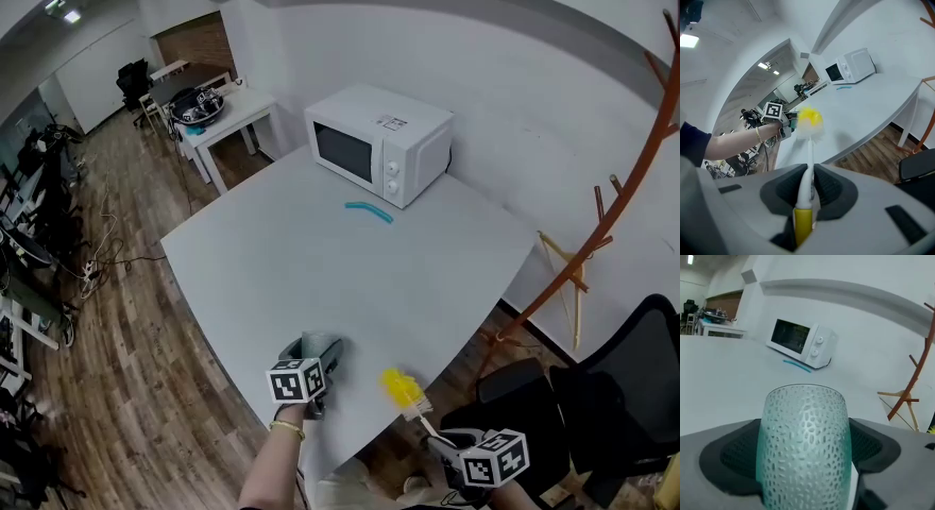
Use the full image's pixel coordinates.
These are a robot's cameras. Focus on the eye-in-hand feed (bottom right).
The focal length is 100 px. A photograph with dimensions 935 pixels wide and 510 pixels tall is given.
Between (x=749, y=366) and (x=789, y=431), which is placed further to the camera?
(x=749, y=366)

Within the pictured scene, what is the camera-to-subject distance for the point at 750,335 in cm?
139.5

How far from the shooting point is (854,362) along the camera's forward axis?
2.835 ft

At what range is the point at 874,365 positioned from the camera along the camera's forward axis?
2.599ft

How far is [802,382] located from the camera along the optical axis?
0.40 metres

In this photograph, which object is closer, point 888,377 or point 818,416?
point 818,416

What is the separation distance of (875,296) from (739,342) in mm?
1146

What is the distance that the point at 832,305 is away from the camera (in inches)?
32.72

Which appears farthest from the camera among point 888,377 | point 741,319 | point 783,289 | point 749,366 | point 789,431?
point 741,319

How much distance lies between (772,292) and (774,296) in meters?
0.08

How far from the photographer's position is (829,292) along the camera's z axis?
80.6 centimetres

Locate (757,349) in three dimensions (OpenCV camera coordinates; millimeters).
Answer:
(-318, -205, 586)

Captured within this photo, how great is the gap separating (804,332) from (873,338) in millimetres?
620

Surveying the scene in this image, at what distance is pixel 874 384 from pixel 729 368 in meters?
0.99

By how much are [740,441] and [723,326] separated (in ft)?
4.71

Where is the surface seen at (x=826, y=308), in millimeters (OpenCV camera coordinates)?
(194, -729, 868)

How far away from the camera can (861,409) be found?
37.5 centimetres

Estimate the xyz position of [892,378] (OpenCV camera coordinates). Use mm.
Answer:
(714, -15, 739)

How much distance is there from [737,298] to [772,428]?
3.05 meters

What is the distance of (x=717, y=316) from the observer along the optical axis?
81.6 cm

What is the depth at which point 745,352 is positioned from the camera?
45.8 cm

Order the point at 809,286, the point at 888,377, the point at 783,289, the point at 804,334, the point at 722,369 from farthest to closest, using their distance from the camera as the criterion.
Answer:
the point at 783,289
the point at 809,286
the point at 888,377
the point at 804,334
the point at 722,369

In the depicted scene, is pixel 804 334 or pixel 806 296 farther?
pixel 806 296
